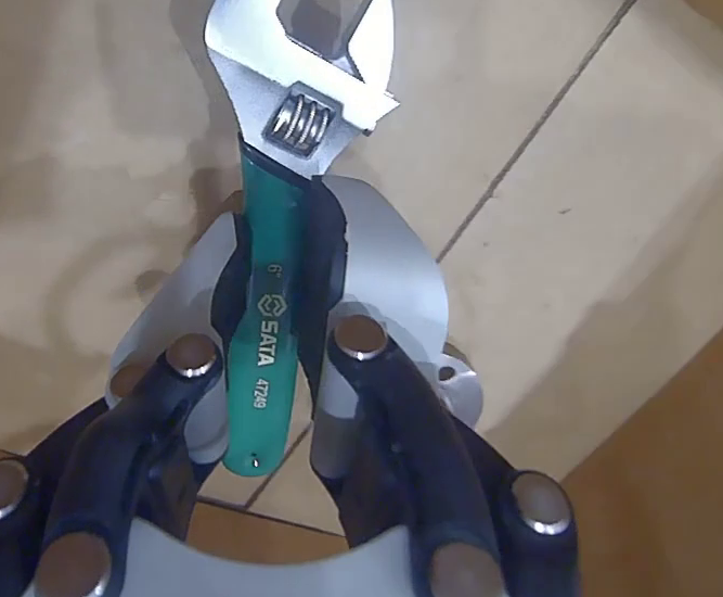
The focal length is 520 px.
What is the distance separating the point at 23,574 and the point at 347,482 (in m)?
0.050

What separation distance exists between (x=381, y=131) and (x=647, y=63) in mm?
75

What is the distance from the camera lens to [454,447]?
78 mm

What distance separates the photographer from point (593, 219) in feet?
0.548

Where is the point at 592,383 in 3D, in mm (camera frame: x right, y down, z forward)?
(84, 31, 211)

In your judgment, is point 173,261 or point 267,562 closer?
point 173,261

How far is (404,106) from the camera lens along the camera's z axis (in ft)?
0.442

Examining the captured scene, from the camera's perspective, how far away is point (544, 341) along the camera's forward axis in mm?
193

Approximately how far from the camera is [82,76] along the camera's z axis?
0.112 m

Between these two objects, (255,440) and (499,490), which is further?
(255,440)

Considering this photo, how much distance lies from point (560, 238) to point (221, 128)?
10.8 cm

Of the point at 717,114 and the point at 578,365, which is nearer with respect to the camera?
the point at 717,114

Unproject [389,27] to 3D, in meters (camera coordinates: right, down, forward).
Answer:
(0.006, -0.059, 0.108)

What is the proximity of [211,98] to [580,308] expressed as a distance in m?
0.139

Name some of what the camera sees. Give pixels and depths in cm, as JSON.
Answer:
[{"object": "adjustable wrench", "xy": [301, 55], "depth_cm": 9.8}]

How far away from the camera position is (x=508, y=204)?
158mm

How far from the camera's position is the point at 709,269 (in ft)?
0.616

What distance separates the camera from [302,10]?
115mm
